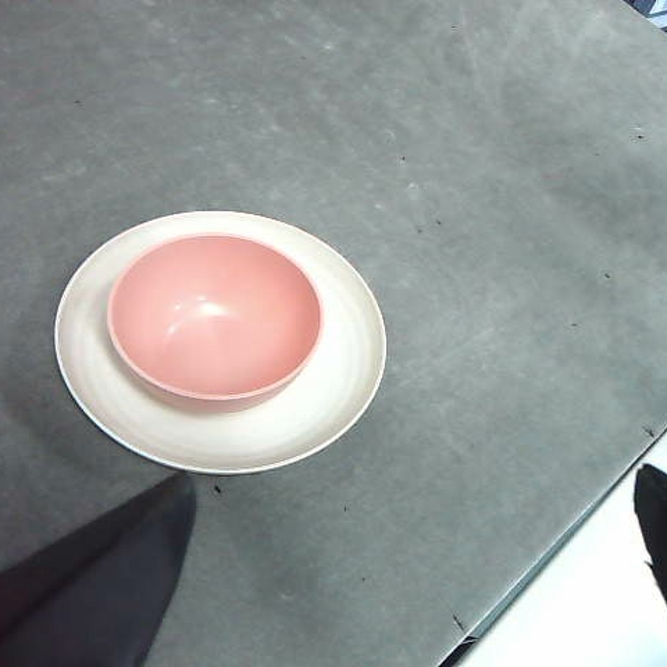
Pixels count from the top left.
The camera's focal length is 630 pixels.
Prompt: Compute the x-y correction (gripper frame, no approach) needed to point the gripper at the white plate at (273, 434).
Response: It's 92 millimetres to the left and 127 millimetres down in the gripper's frame.

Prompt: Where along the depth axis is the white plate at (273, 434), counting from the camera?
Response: 396 millimetres, roughly.

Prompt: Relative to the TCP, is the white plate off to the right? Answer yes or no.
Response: No.

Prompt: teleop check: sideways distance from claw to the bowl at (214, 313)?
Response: Should be 140 millimetres to the left.

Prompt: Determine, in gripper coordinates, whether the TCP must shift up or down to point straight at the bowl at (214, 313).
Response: To aim directly at the bowl at (214, 313), the end effector must shift, in its own frame, down.

